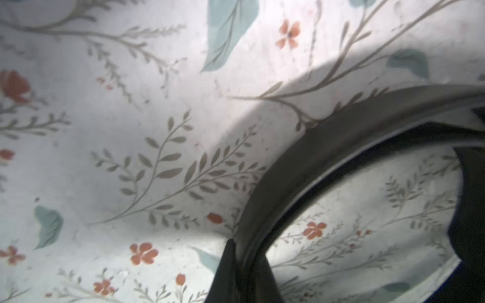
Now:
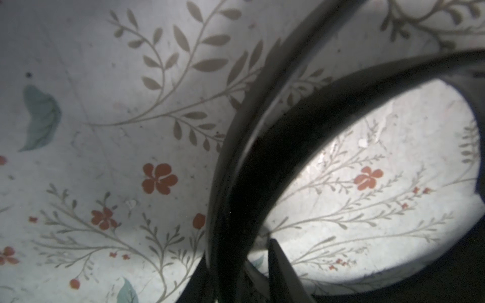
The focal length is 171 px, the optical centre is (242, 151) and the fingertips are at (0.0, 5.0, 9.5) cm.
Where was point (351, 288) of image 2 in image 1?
out of view
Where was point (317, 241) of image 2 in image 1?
[283, 281]
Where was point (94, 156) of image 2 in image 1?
[91, 244]
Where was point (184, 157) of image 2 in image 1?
[160, 236]
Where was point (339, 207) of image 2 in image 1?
[295, 254]
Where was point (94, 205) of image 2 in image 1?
[95, 279]
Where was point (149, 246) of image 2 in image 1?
[143, 302]
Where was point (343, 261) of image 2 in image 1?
[310, 294]
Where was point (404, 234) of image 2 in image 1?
[358, 266]
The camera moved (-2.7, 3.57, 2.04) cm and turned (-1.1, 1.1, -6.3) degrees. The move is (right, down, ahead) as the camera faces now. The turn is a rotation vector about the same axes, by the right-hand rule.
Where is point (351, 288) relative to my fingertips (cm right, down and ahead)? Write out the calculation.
In image 1: out of view, so can't triangulate
Depth by eye ≈ 11.7 cm
Right of the camera ≈ 7.5 cm
Down from the camera ≈ 8.8 cm
From the fingertips = (right, down, depth) - fingertips = (7.5, 8.8, 11.7) - (0.0, 5.0, 9.5) = (7.5, 3.8, 2.2) cm
Between the fingers? no
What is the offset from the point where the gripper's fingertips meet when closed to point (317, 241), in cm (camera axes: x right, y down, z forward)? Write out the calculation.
In image 1: (283, 281)
Lens distortion: small
With the camera's turn undone = (283, 281) rotated by (1.1, -1.1, 6.3) degrees = (265, 279)
Disparity in x = 265 - 317 = -52 px
Pixels from centre = 265 - 242 = 23 px
Depth = (focal length × move right - pixels from centre × move ahead) / disparity = (171 × (-2.7) - 23 × 2.04) / (-52) = (-461.7 - 46.92) / (-52) = -508.62 / (-52) = 9.8 cm
Right of the camera ≈ 4.3 cm
Down from the camera ≈ 4.8 cm
From the fingertips = (right, down, depth) - fingertips = (4.3, 4.8, 9.8) - (0.0, 5.0, 9.5) = (4.3, -0.2, 0.3) cm
Between the fingers? maybe
